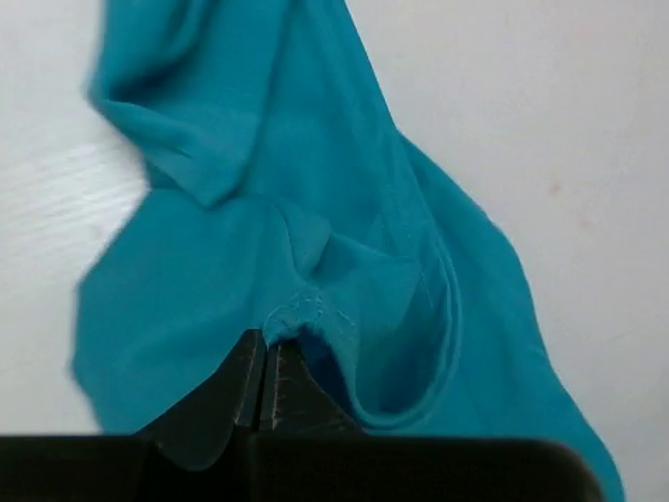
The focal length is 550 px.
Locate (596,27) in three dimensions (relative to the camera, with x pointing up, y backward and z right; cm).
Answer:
(11.2, -29.5, 13.2)

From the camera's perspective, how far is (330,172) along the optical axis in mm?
260

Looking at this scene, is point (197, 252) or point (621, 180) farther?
point (621, 180)

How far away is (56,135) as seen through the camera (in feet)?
0.797

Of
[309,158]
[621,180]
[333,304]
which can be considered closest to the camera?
[333,304]

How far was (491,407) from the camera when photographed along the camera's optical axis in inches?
10.27

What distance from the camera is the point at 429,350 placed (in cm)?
25.2

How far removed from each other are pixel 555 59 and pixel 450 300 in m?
0.136

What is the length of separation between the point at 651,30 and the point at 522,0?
70mm

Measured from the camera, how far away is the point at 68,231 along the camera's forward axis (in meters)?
0.240

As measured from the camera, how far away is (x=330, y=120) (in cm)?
26.3

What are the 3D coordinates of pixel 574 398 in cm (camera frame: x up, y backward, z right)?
(-7.3, -27.8, 11.8)

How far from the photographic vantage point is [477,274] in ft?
0.870

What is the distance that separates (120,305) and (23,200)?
0.065 m

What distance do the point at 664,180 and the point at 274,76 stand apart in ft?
0.668

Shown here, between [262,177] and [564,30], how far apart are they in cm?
17.1

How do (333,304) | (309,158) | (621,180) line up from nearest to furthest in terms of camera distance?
(333,304) < (309,158) < (621,180)

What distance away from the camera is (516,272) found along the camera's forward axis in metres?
0.269

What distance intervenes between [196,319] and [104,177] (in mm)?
78

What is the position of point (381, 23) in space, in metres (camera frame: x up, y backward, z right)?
(0.109, -0.275, 0.022)

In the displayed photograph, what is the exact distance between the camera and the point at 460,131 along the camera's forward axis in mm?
278

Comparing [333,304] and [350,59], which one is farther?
[350,59]
